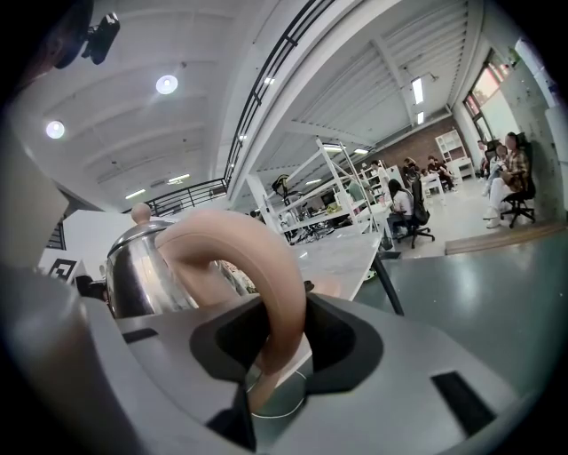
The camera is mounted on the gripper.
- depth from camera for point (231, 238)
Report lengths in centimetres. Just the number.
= 8
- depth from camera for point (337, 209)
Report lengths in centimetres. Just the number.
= 187
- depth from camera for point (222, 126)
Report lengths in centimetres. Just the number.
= 378
